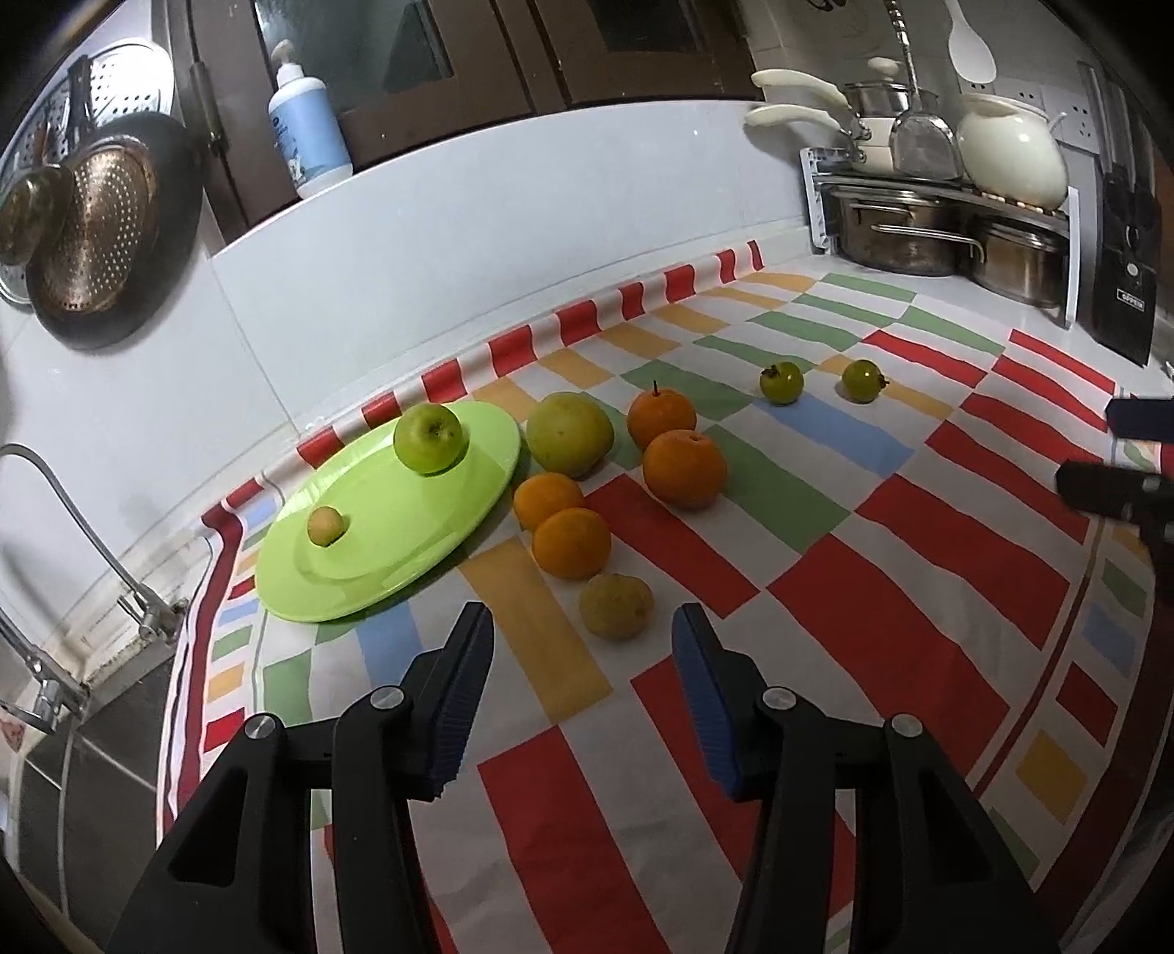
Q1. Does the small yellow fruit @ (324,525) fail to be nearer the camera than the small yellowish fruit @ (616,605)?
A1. yes

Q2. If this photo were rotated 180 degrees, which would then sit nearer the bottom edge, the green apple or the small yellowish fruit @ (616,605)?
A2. the green apple

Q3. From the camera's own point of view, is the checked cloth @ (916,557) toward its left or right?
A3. right

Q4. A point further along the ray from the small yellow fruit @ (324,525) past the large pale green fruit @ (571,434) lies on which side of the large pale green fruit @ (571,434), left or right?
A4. right

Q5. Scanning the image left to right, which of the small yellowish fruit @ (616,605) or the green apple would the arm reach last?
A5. the small yellowish fruit

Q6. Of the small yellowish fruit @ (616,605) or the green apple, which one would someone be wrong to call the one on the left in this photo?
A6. the small yellowish fruit

